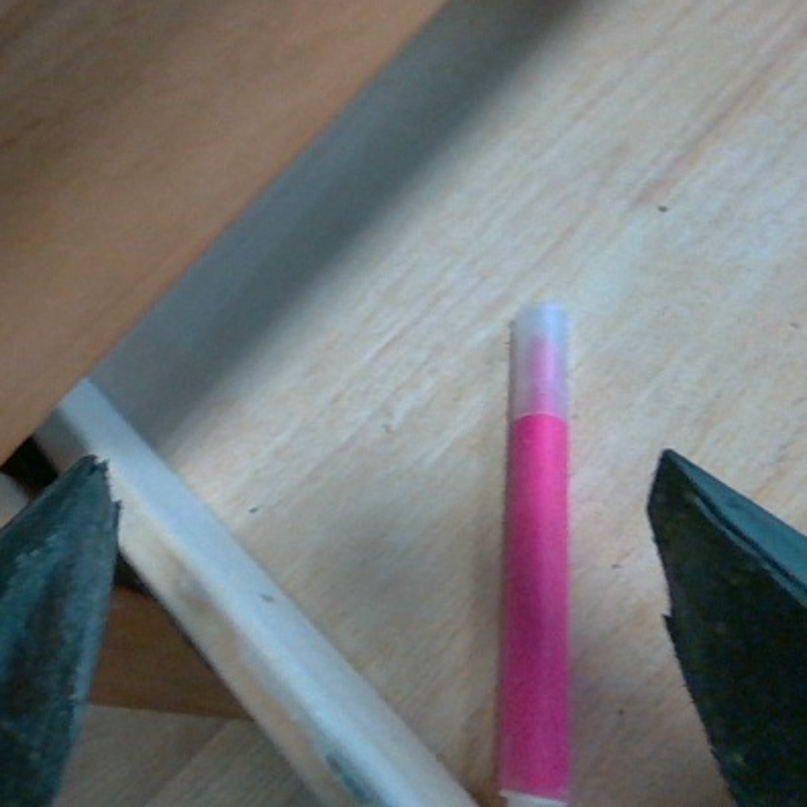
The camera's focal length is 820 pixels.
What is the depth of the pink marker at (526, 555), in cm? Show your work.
Actual size ≈ 1.7 cm
Opposite edges: (502, 555), (569, 555)
Size in the image = 569 − 502 = 67 px
Distance = focal length × actual size ÷ size in the image = 820 × 1.7 ÷ 67 = 20.8 cm
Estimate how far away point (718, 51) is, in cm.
26.8
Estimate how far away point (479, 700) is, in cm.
20.6
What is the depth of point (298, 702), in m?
0.16
